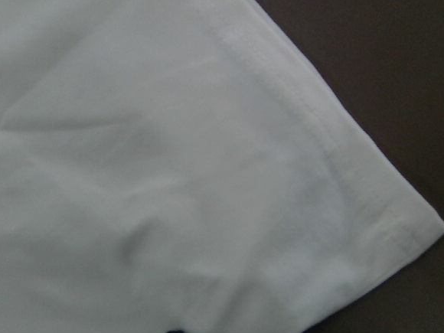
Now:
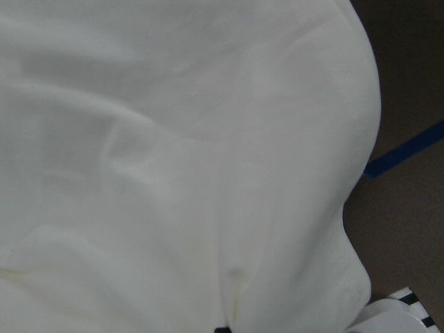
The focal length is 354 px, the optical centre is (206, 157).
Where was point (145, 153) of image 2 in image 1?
out of view
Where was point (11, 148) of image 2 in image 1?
out of view
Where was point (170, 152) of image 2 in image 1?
out of view
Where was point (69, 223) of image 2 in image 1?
out of view
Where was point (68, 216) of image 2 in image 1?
out of view
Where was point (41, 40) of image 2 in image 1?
out of view
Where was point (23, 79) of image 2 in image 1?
out of view
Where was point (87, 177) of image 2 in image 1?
out of view
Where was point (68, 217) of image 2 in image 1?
out of view
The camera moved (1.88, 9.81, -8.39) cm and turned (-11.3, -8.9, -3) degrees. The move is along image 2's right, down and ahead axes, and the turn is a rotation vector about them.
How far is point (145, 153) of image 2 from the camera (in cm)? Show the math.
In image 1: out of view, so can't triangulate
Depth by eye: about 24.4 cm
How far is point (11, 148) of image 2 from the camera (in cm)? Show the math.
In image 1: out of view, so can't triangulate
Depth by eye: about 26.7 cm
